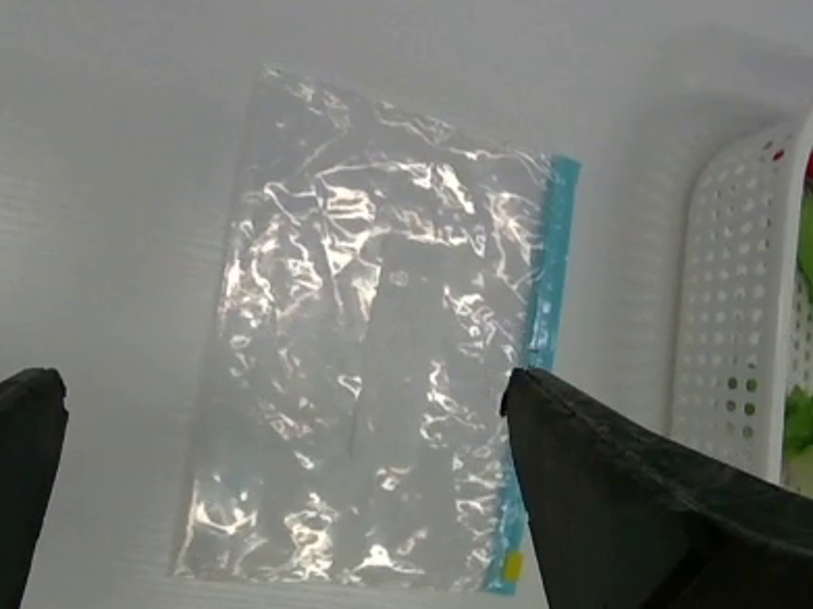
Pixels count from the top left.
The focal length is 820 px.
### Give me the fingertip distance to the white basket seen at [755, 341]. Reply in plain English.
The distance separating the white basket from the fingertips is 0.326 m.

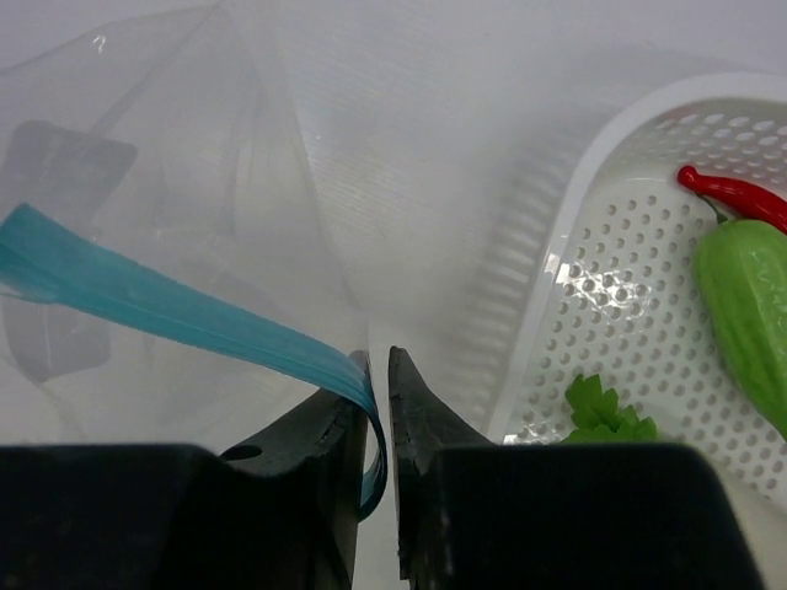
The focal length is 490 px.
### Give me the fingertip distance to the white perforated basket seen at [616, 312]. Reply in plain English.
The distance separating the white perforated basket from the fingertips is 0.204 m.

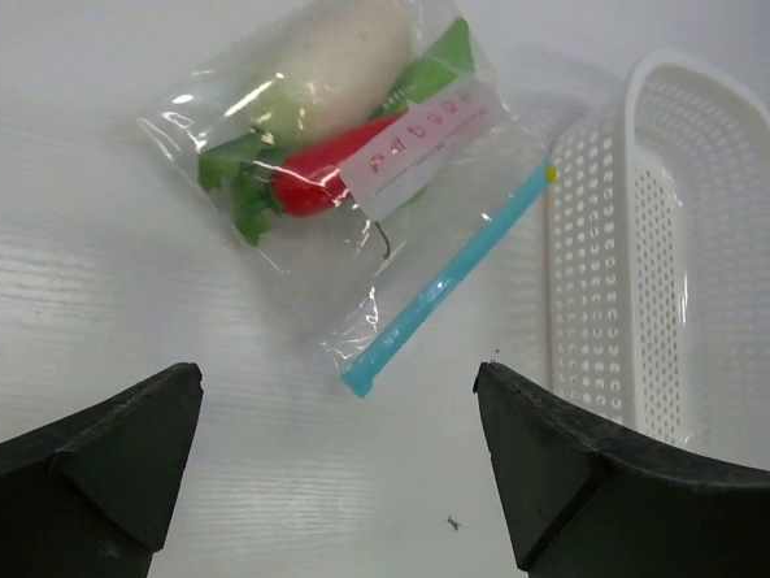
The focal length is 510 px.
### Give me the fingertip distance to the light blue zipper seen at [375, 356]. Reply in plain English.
The distance separating the light blue zipper from the fingertips is 0.128 m.

